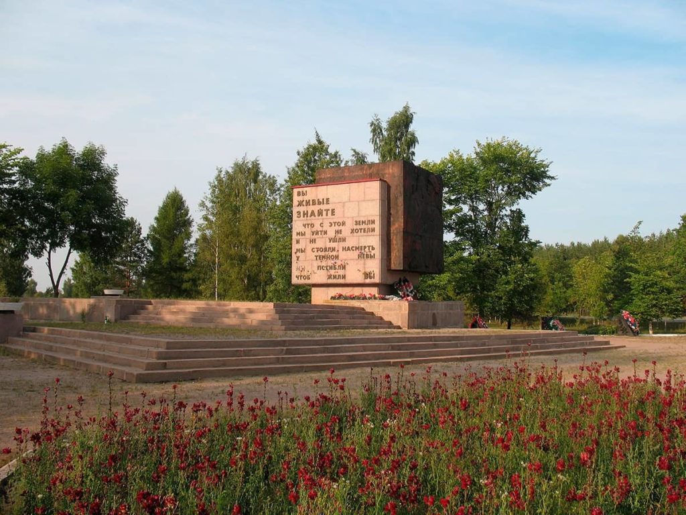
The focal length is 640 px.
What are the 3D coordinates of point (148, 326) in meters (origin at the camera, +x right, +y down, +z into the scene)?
(-5.65, 2.01, 18.48)

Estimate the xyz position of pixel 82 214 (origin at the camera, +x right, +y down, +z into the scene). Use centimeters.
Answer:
(-1576, -261, 3847)

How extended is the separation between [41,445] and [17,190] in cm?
3768

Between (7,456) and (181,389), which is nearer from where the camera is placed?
(7,456)

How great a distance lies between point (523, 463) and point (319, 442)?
1.85 m

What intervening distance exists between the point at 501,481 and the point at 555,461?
0.86m

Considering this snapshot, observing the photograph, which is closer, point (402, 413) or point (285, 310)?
point (402, 413)

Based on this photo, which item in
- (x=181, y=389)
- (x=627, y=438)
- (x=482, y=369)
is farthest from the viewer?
(x=482, y=369)

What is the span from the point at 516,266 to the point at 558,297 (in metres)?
25.3

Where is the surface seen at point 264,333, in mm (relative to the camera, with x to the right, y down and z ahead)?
(-2054, 2002, 16766)

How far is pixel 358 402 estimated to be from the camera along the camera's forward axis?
8.62 meters

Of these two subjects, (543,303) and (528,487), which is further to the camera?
(543,303)

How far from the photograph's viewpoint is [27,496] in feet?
14.9

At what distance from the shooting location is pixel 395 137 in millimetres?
44625

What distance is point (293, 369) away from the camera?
13.1m

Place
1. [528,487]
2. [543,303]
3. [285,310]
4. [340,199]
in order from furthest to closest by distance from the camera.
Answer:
[543,303]
[340,199]
[285,310]
[528,487]

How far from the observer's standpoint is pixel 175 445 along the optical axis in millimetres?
5223

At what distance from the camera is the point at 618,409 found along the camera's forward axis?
6.87m

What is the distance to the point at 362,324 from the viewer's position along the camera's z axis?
22.1 metres

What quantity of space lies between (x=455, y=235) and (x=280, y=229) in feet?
35.9

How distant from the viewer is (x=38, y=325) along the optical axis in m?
18.3

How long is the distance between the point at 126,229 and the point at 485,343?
29.9m

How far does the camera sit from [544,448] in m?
5.57
